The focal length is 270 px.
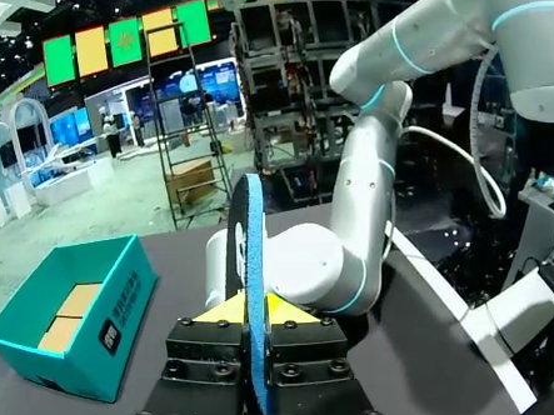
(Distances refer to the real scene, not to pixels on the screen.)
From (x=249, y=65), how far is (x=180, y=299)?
1.777m

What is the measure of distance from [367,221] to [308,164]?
6.754 ft

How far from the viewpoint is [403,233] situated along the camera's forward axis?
1867mm

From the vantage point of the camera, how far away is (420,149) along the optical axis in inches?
93.66

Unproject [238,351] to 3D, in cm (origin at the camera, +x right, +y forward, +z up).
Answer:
(-1.3, 8.0, -4.9)

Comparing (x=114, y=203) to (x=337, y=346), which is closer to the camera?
(x=337, y=346)

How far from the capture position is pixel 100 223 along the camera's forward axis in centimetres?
292.0

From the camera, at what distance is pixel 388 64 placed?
334mm

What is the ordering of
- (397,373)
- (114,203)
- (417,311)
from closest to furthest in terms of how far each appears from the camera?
(397,373) < (417,311) < (114,203)

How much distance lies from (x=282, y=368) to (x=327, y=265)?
222mm

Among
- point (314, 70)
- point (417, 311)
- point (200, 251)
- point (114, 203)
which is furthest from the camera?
point (114, 203)

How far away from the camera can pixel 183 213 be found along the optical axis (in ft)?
9.357

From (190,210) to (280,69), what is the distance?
6.042ft

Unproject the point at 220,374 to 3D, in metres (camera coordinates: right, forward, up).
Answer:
(-0.017, 0.071, -0.053)

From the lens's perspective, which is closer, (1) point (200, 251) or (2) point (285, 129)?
(1) point (200, 251)

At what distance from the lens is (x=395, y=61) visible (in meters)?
0.316

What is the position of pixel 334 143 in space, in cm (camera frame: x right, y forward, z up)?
(50.2, 222.6, 55.7)

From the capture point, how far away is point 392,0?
152.9 cm

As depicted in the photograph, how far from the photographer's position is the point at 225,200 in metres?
3.042

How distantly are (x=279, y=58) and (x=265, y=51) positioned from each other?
0.115 meters

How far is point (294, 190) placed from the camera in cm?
254.0

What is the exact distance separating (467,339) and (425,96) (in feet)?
7.392

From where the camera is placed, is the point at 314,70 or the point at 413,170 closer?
the point at 314,70
